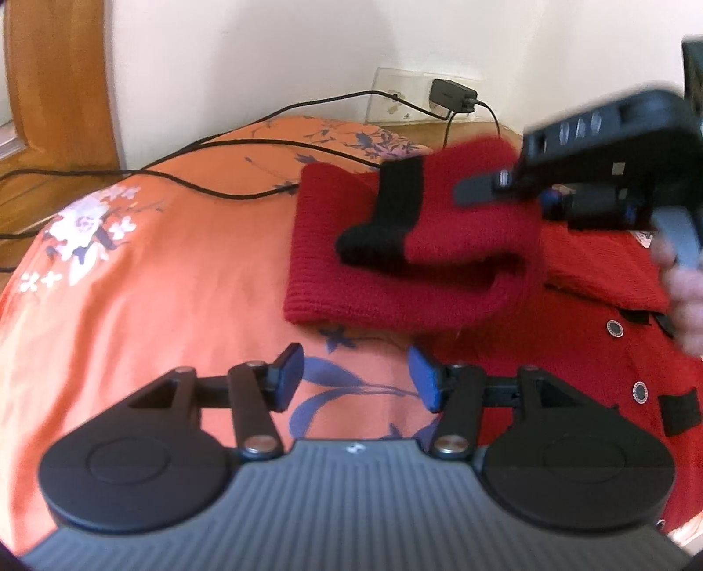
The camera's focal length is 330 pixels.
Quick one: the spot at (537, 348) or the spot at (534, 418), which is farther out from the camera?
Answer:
spot at (537, 348)
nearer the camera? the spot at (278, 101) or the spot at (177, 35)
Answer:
spot at (177, 35)
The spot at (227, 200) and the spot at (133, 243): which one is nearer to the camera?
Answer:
spot at (133, 243)
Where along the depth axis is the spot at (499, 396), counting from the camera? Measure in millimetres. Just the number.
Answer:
90
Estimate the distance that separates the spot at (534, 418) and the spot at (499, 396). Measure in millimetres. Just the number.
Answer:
29
